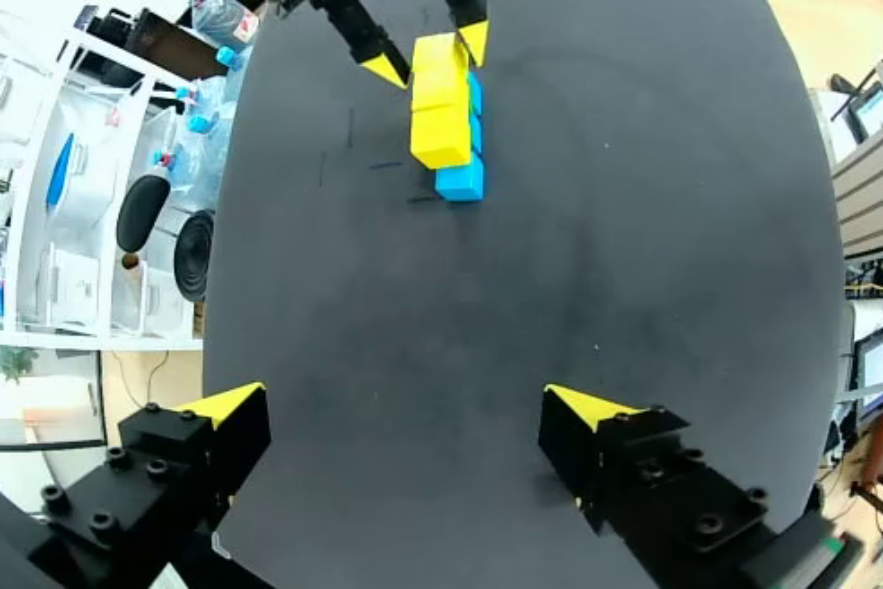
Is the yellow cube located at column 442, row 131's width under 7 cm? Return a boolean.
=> true
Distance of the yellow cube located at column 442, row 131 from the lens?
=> It's 22.3 cm away.
